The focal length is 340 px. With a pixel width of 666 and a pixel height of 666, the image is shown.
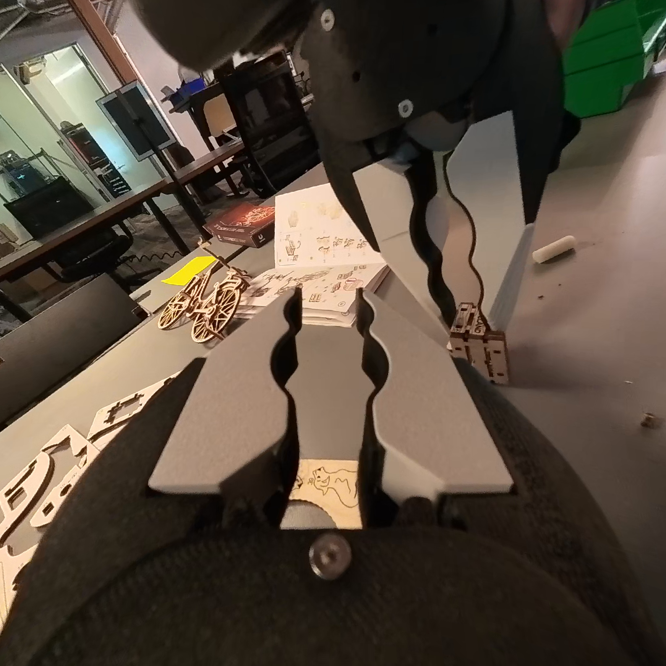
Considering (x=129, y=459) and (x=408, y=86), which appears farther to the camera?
(x=408, y=86)

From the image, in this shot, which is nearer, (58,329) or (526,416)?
(526,416)

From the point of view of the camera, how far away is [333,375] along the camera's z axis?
0.240 meters

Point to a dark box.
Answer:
(245, 223)

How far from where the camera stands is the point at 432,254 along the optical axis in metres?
0.164

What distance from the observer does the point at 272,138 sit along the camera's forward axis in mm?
2027

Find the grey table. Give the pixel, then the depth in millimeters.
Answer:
[628,293], 194 millimeters

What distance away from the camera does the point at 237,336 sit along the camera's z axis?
10.3cm

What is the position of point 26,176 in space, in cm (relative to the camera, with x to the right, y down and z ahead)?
(-447.1, -229.4, 487.6)

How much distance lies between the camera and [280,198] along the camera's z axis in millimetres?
401

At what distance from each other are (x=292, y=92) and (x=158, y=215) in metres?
1.226

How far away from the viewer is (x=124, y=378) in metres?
0.362

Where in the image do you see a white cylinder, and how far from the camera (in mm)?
(554, 249), 234 mm

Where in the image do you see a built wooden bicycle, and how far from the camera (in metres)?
(203, 310), 0.354 metres

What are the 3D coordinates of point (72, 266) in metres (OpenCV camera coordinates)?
(-1.914, -0.497, 2.474)

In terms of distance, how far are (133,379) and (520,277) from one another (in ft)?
1.188

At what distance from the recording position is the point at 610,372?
16.5 cm

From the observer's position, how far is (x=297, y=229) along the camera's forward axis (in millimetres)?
389

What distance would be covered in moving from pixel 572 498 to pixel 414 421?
1.21 inches

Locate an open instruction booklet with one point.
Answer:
[319, 271]

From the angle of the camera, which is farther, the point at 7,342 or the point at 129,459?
the point at 7,342

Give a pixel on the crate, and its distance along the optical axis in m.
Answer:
(479, 343), 0.165 m

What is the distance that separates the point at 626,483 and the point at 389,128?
166mm
